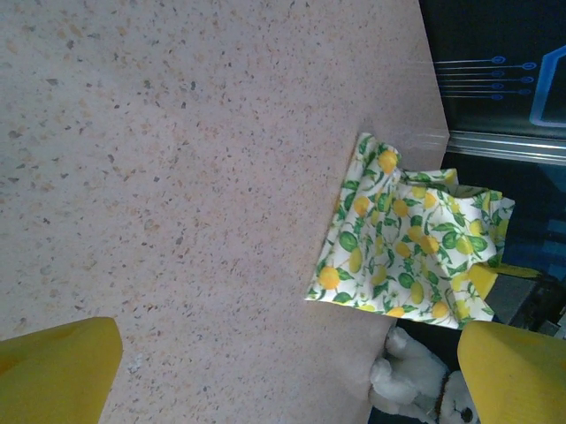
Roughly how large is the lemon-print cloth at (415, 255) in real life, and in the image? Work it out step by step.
Physical size ≈ 17.7 cm
Edges: (396, 316), (442, 171)
Size in the image = √((442 − 396)² + (316 − 171)²) = 152 px
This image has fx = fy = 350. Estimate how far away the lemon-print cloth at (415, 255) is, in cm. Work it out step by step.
Depth = focal length × physical size ÷ size in the image = 350 × 17.7 ÷ 152 = 40.8 cm
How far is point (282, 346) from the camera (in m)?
0.322
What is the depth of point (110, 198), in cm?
15.4
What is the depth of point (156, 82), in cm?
16.0
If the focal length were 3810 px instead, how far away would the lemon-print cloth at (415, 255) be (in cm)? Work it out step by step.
Depth = focal length × physical size ÷ size in the image = 3810 × 17.7 ÷ 152 = 443.7 cm
